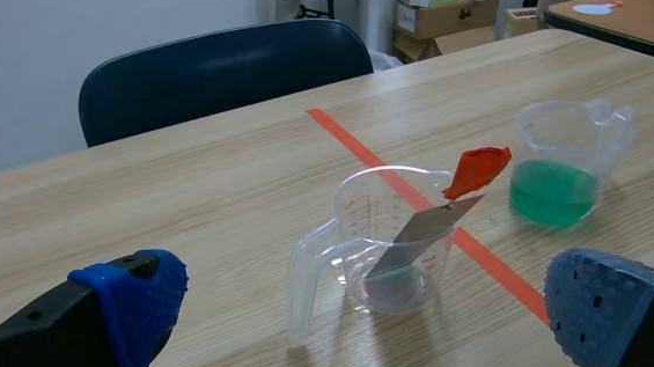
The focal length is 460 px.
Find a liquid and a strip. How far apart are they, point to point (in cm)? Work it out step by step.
Liquid: at (553, 195), depth ≈ 39.5 cm
Strip: at (517, 287), depth ≈ 37.3 cm
Difference in the image plane ≈ 8.9 cm
Depth difference = 39.5 − 37.3 = 2.2 cm
Total distance = √(difference in the image plane² + depth difference²) = √(8.9² + 2.2²) = 9.2 cm
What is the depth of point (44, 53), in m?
0.860
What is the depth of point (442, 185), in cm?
34.0
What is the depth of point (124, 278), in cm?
8.9
